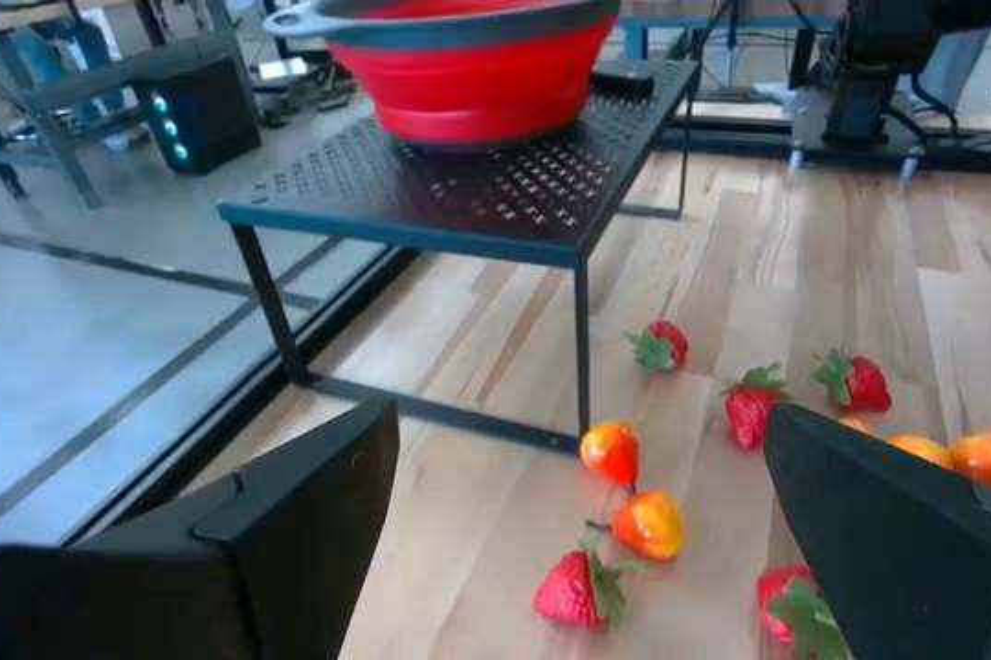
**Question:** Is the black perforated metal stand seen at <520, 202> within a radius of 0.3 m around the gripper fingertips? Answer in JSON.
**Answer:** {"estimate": true}

